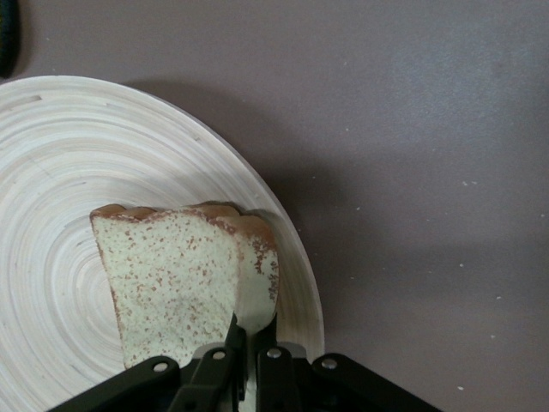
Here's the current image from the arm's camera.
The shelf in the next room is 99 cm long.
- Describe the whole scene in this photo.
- A black gripper is pinching a slice of bread with a brown crust over a round, pale plate with a swirled grain pattern. The plate rests on a plain grey-brown surface with a few small light specks on it. Part of a dark object shows at the top left corner.
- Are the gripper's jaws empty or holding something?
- Holding something
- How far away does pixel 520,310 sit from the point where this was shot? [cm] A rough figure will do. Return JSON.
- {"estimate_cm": 19}
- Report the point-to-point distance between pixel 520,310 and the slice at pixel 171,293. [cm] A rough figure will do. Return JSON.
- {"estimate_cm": 20}
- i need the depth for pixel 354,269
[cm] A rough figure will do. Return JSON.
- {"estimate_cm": 21}
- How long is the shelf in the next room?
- The shelf in the next room is 99 cm long.
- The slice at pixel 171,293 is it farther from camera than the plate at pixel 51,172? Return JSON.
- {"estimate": false}
